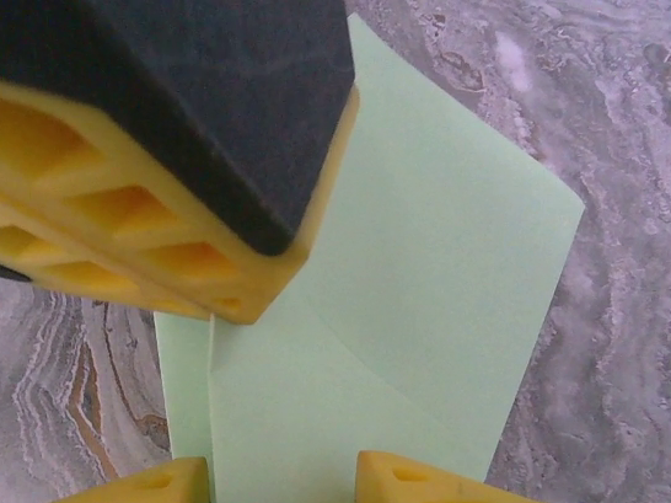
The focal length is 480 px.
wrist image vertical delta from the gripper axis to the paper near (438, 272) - up: 22 millimeters
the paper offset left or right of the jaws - right: 42 millimeters
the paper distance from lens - 129 millimeters
